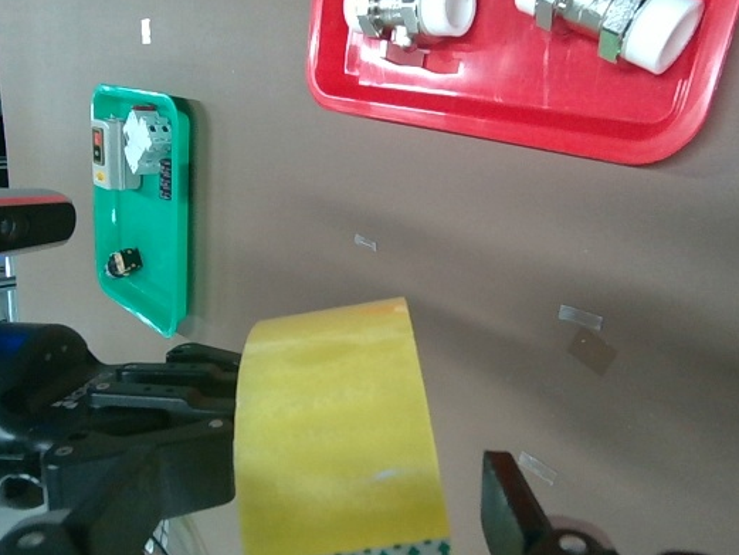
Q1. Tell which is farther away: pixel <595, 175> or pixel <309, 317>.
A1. pixel <595, 175>

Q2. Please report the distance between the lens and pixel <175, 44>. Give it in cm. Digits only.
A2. 69.3

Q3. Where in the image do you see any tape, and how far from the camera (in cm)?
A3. <338, 430>, 15.8 centimetres

